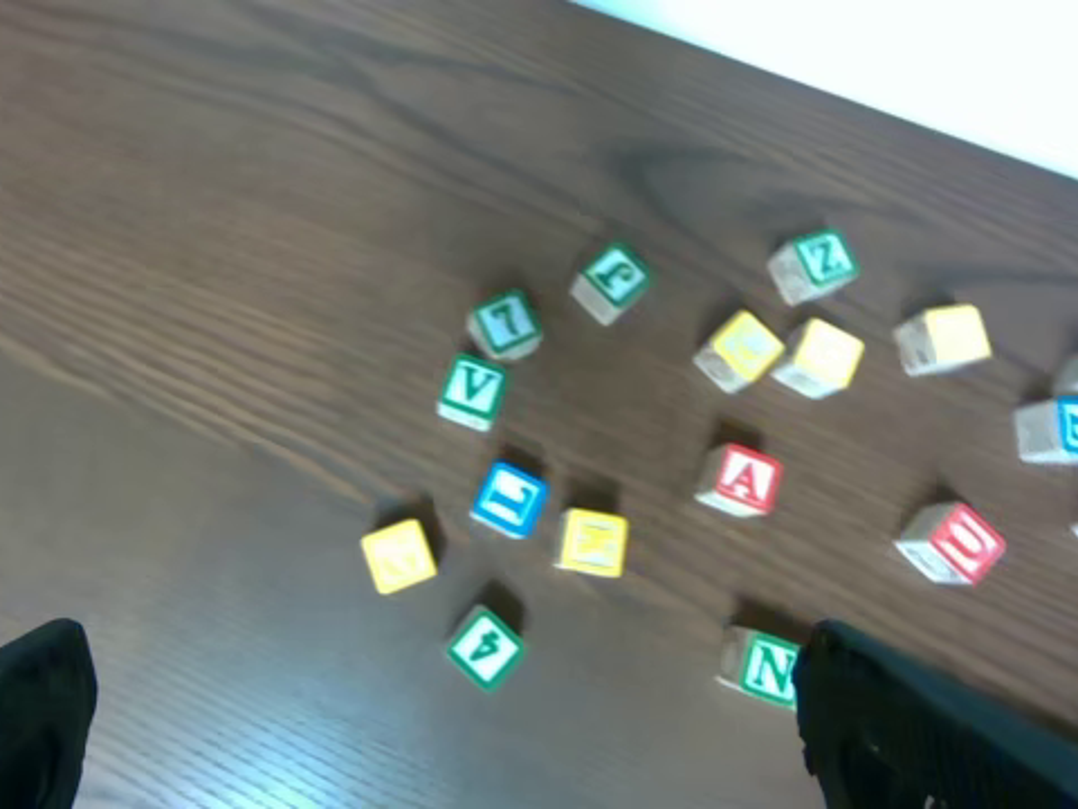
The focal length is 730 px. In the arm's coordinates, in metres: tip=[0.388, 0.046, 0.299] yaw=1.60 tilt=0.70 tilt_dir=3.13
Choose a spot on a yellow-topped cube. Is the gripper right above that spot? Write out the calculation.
Yellow-topped cube: at (816, 369)
Where the gripper would land: (414, 605)
Offset right in the image ≈ 0.215 m
Offset up in the image ≈ 0.127 m
Image right, in the arm's axes = (cos(yaw), sin(yaw)) = (cos(1.60), sin(1.60)) = (-0.029, 1.000)
Image up, in the arm's axes = (-sin(yaw), cos(yaw)) = (-1.000, -0.029)
Move = offset right × image right + offset up × image up = 0.215 × (-0.029, 1.000) + 0.127 × (-1.000, -0.029) = (-0.133, 0.211) m
Target = tip + move = (0.388, 0.046) + (-0.133, 0.211) = (0.255, 0.257) m
Length of the move = √((-0.133)² + 0.211²) = 0.249 m
Lined up (within 0.02 m)? 0.249 ≥ 0.02, so no
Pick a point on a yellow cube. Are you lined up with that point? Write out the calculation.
Yellow cube: at (396, 547)
Where the gripper would land: (414, 605)
Offset right in the image ≈ -0.010 m
Offset up in the image ≈ 0.030 m
Image right, in the arm's axes = (cos(yaw), sin(yaw)) = (cos(1.60), sin(1.60)) = (-0.029, 1.000)
Image up, in the arm's axes = (-sin(yaw), cos(yaw)) = (-1.000, -0.029)
Move = offset right × image right + offset up × image up = -0.010 × (-0.029, 1.000) + 0.030 × (-1.000, -0.029) = (-0.030, -0.011) m
Target = tip + move = (0.388, 0.046) + (-0.030, -0.011) = (0.358, 0.035) m
Length of the move = √((-0.030)² + (-0.011)²) = 0.032 m
Lined up (within 0.02 m)? 0.032 ≥ 0.02, so no
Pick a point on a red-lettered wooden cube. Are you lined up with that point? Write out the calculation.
Red-lettered wooden cube: at (951, 542)
Where the gripper would land: (414, 605)
Offset right in the image ≈ 0.276 m
Offset up in the image ≈ 0.035 m
Image right, in the arm's axes = (cos(yaw), sin(yaw)) = (cos(1.60), sin(1.60)) = (-0.029, 1.000)
Image up, in the arm's axes = (-sin(yaw), cos(yaw)) = (-1.000, -0.029)
Move = offset right × image right + offset up × image up = 0.276 × (-0.029, 1.000) + 0.035 × (-1.000, -0.029) = (-0.043, 0.275) m
Target = tip + move = (0.388, 0.046) + (-0.043, 0.275) = (0.345, 0.321) m
Length of the move = √((-0.043)² + 0.275²) = 0.278 m
Lined up (within 0.02 m)? 0.278 ≥ 0.02, so no
